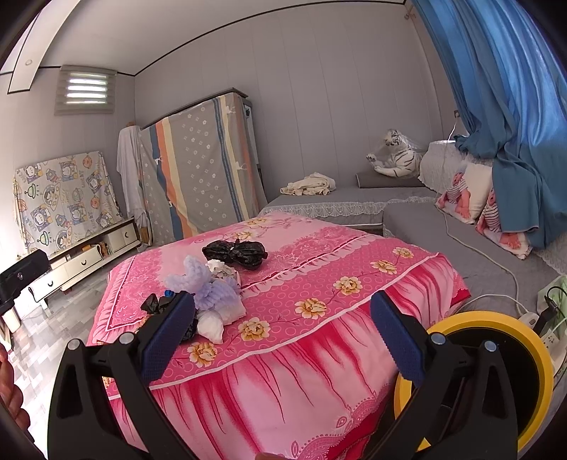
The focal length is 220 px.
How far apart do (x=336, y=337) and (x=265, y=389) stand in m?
0.11

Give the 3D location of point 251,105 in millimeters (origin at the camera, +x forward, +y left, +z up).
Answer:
(2263, 385, 1485)

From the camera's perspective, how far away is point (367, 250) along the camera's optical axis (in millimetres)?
453

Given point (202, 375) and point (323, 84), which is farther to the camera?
point (323, 84)

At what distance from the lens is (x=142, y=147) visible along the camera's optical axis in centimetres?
227.9

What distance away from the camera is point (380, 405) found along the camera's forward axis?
19.3cm

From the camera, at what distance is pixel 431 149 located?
1735 mm

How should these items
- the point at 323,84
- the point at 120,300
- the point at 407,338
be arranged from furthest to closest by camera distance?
1. the point at 323,84
2. the point at 120,300
3. the point at 407,338

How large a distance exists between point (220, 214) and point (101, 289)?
1.57m

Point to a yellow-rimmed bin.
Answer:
(527, 377)

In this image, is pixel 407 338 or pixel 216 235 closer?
pixel 407 338

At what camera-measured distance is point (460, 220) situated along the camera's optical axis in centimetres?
89.0

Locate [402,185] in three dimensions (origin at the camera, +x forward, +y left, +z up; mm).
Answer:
(1922, -1186, 444)

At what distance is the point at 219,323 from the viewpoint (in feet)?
0.87

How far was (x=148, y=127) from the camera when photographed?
85.47 inches

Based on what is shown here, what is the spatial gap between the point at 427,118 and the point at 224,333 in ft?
9.15

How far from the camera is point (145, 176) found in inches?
94.57

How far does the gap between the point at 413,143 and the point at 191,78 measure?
9.820ft
